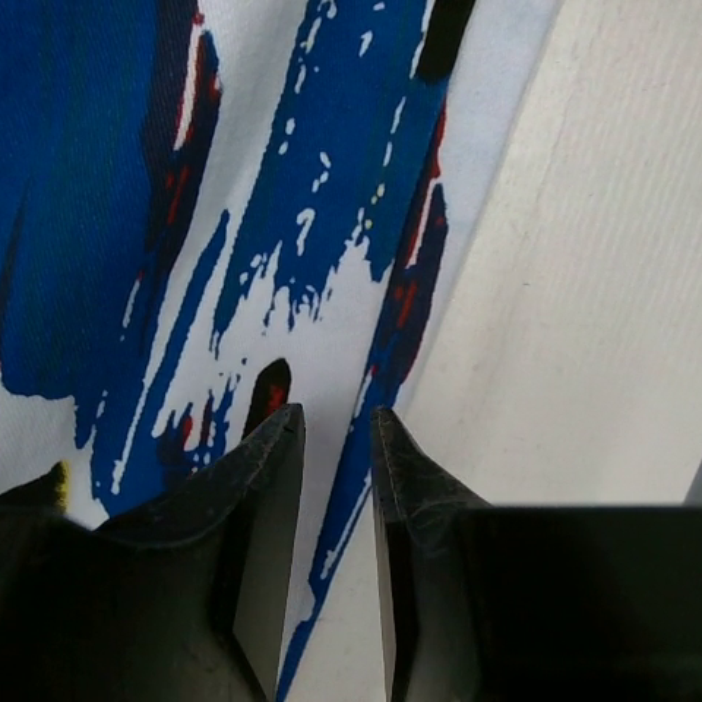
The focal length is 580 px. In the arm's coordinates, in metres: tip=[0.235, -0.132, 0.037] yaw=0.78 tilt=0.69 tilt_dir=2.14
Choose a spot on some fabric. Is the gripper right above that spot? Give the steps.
Fabric: at (180, 225)
Spot straight below the gripper: (315, 397)
Error right in the image ~ -0.033 m
Error up in the image ~ 0.049 m
Image right, in the arm's axes = (cos(yaw), sin(yaw)) = (cos(0.78), sin(0.78)) = (0.711, 0.703)
Image up, in the arm's axes = (-sin(yaw), cos(yaw)) = (-0.703, 0.711)
Move = error right * image right + error up * image up = -0.033 * (0.711, 0.703) + 0.049 * (-0.703, 0.711) = (-0.058, 0.012) m
New position = tip + move = (0.235, -0.132) + (-0.058, 0.012) = (0.177, -0.120) m
Length of the move = sqrt((-0.058)**2 + 0.012**2) = 0.059 m
Lined up (within 0.02 m)? 0.059 >= 0.02, so no
